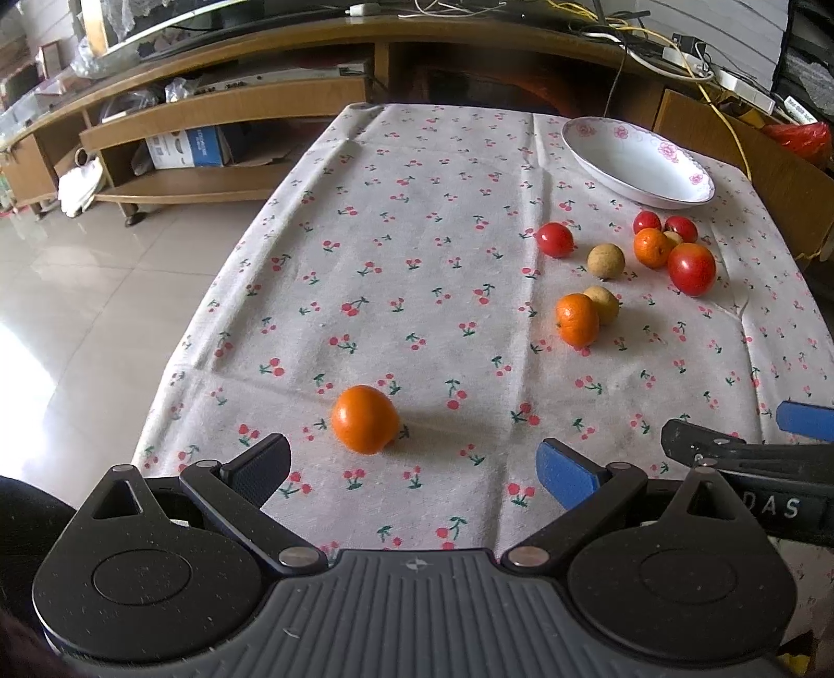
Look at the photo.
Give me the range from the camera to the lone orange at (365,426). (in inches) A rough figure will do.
Roughly 7 inches from the viewpoint.
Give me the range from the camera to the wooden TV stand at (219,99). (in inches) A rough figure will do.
Roughly 18 inches from the viewpoint.
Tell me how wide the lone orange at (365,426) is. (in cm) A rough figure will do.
3 centimeters, roughly.
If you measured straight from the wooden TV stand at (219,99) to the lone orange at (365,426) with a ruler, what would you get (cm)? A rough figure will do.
59 centimeters or so.
